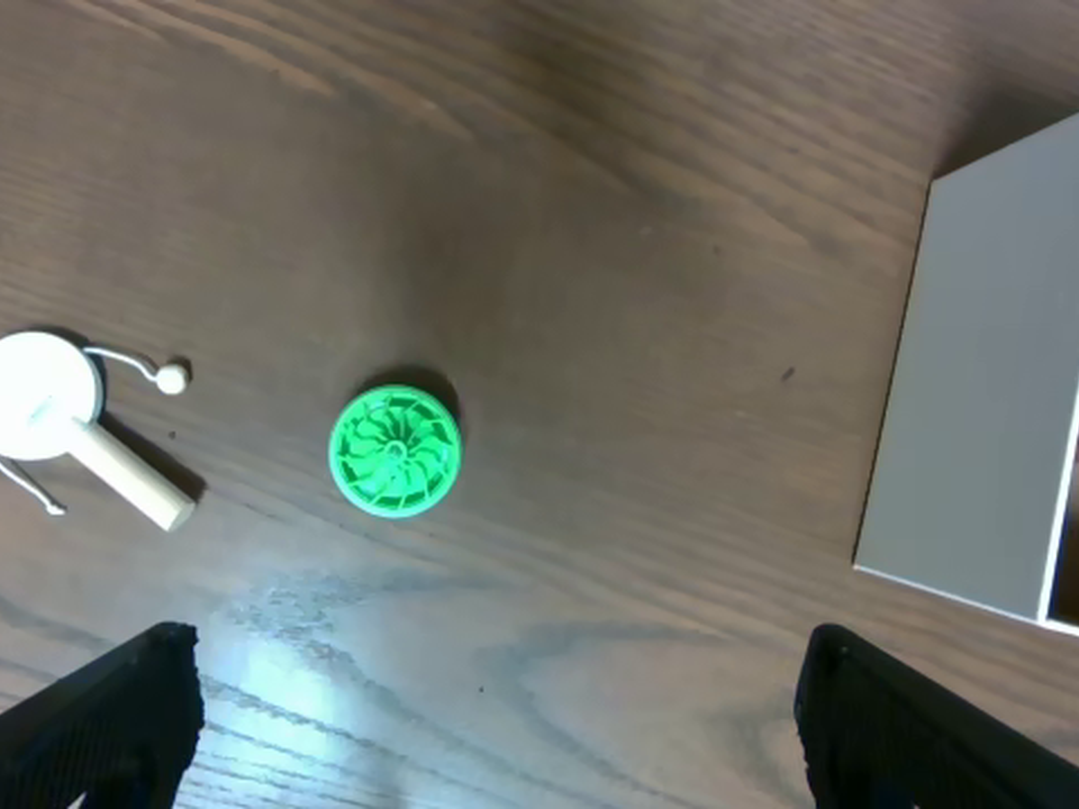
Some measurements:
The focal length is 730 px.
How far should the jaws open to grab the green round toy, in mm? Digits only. 52
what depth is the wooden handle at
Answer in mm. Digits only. 284
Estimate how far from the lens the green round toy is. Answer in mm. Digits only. 287
